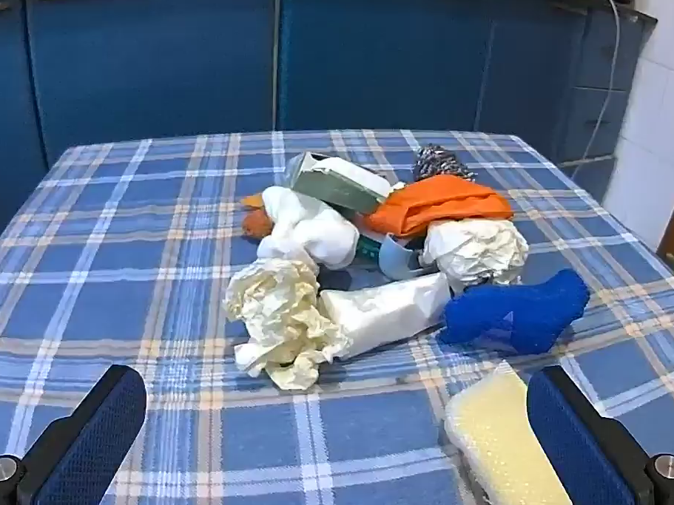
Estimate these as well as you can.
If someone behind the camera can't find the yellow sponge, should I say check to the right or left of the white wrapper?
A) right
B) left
A)

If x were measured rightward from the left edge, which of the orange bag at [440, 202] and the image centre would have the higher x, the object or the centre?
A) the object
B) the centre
A)

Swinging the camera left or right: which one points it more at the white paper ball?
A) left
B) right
B)

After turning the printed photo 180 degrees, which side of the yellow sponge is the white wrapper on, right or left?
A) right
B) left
A)

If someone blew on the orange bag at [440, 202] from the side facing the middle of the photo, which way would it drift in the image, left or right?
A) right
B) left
A)

